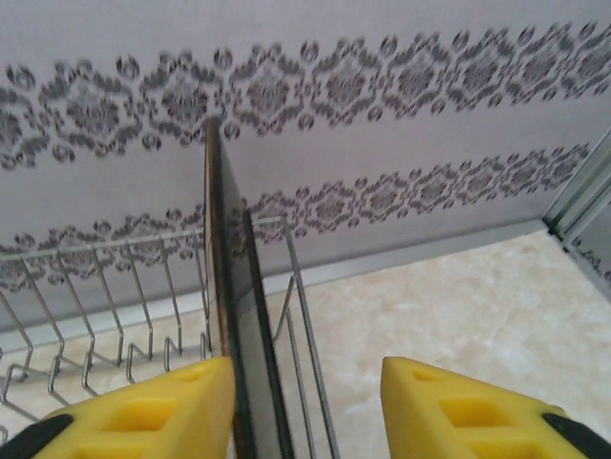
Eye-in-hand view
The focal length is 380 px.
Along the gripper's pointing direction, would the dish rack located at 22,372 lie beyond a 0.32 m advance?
No
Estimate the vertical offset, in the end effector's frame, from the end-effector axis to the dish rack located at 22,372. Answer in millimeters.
Down by 187 mm
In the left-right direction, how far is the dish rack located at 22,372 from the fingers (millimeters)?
Left by 256 mm
